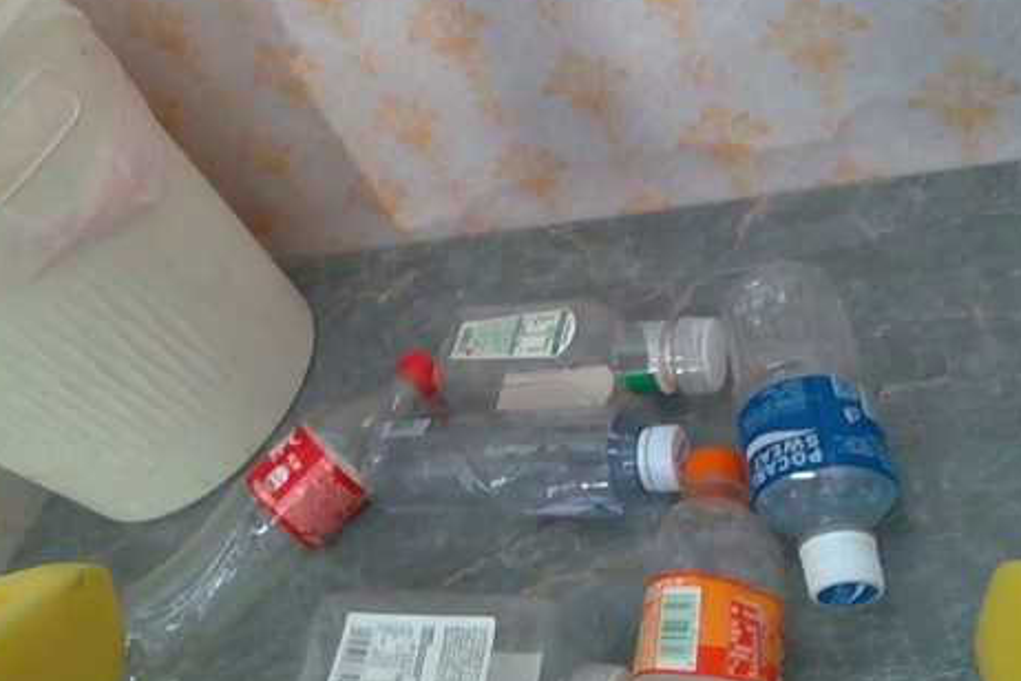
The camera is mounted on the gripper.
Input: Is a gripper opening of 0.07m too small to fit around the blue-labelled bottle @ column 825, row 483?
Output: no
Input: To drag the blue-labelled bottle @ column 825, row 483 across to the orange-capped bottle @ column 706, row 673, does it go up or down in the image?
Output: down
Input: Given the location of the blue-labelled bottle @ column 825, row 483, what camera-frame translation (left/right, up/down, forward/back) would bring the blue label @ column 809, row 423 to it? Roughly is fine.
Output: 0.00m to the right, 0.02m down and 0.01m back
